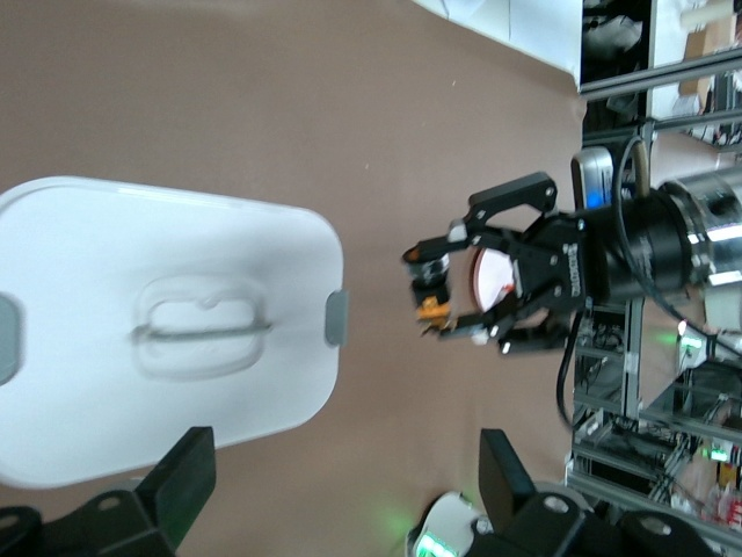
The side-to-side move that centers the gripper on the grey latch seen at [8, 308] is 0.24 metres to the left.
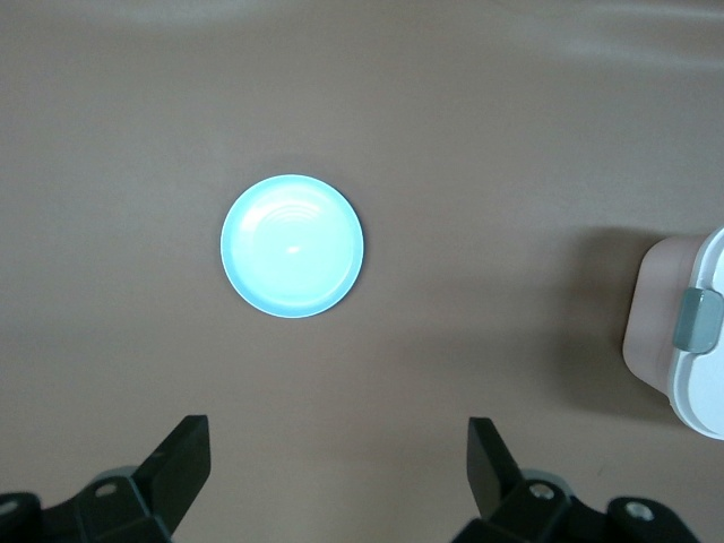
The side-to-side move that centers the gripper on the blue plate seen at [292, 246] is 0.09 metres to the left.
